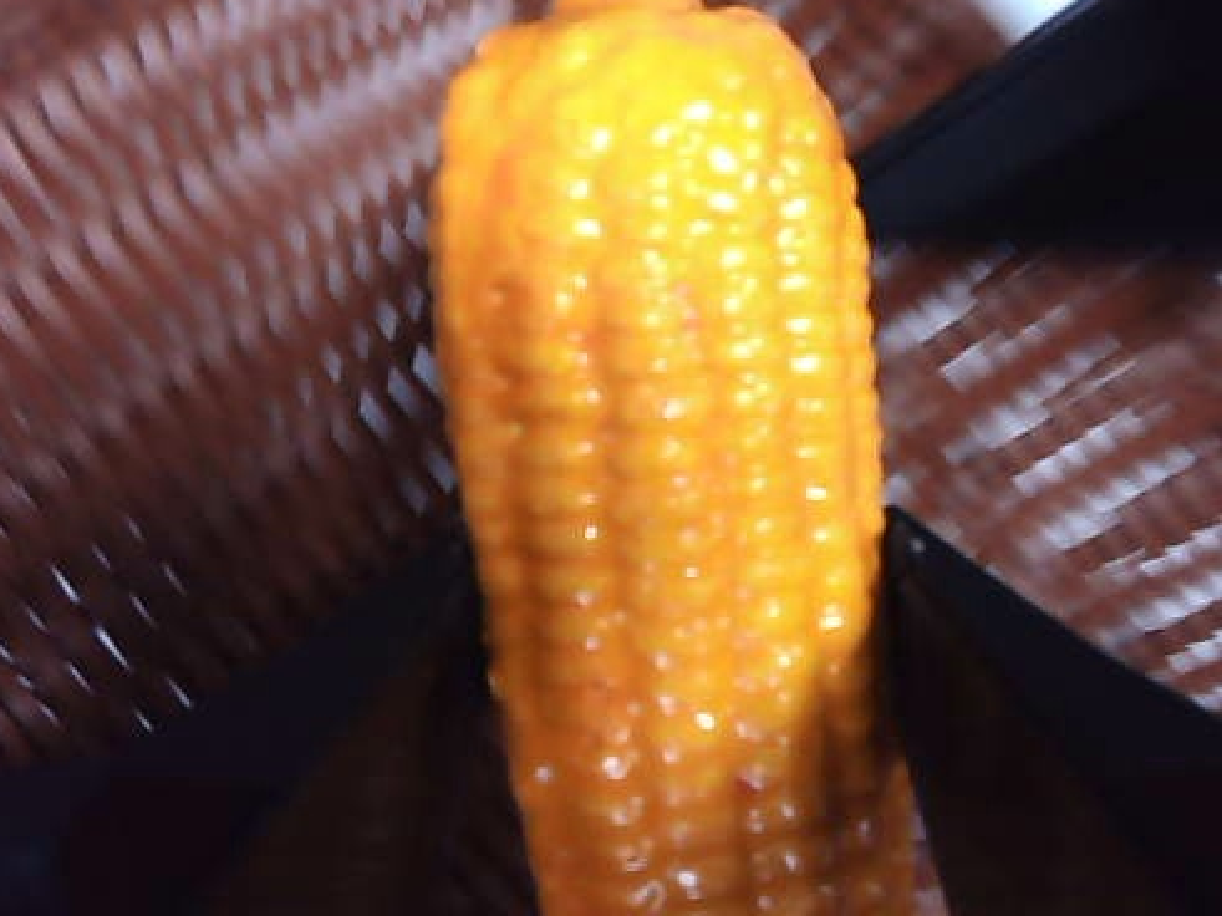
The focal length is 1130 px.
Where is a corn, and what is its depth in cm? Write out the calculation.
Pixel: (663, 444)
Edges: (460, 469), (879, 437)
Apparent size = sqrt((879 - 460)**2 + (469 - 437)**2) = 420 px
Physical size ~ 4.3 cm
Depth = focal length * physical size / apparent size = 1130 * 4.3 / 420 = 11.6 cm
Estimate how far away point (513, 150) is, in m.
0.106
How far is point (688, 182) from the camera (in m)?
0.105
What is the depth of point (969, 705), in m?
0.098
